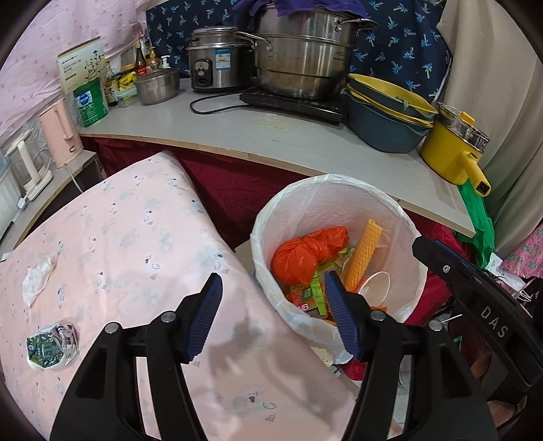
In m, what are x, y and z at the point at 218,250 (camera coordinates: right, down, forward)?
(-0.069, 0.039, 0.259)

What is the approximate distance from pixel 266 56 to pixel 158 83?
0.418m

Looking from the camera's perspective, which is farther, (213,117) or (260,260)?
(213,117)

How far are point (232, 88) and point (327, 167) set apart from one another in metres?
0.511

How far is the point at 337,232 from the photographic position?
0.370m

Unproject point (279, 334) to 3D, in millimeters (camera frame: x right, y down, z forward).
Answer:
(8, 121, 197)

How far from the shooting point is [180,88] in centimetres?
71.0

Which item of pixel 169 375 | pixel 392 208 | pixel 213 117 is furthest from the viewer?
pixel 213 117

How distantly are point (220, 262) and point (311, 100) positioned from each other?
17.99 inches

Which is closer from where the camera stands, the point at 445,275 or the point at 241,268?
the point at 445,275

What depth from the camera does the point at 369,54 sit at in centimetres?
55.1

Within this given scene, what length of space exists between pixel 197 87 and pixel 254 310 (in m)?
0.723

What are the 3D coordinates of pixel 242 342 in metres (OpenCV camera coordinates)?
(-0.031, 0.127, 0.189)

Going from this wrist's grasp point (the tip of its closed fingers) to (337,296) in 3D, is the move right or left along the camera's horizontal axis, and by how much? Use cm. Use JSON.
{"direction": "right", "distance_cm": 3.3}

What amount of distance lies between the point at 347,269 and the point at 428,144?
38.4 cm

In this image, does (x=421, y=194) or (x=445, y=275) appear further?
(x=421, y=194)

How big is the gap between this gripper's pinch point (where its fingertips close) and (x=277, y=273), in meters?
0.220

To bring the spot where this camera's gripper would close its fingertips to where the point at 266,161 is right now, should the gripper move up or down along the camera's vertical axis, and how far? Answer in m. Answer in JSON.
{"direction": "up", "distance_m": 0.139}

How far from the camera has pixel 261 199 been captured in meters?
0.573

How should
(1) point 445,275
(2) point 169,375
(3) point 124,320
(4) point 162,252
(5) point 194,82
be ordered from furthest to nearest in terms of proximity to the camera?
(5) point 194,82 > (4) point 162,252 > (3) point 124,320 > (1) point 445,275 > (2) point 169,375

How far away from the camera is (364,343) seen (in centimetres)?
6.2

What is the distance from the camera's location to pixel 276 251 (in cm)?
36.4

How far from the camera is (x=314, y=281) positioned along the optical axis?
1.132 feet

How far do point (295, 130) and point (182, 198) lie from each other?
0.281 meters

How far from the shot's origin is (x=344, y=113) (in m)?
0.445

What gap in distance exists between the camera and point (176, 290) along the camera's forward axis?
222mm

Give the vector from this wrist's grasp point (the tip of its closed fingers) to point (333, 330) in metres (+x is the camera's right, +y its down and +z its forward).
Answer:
(0.064, 0.080, 0.058)
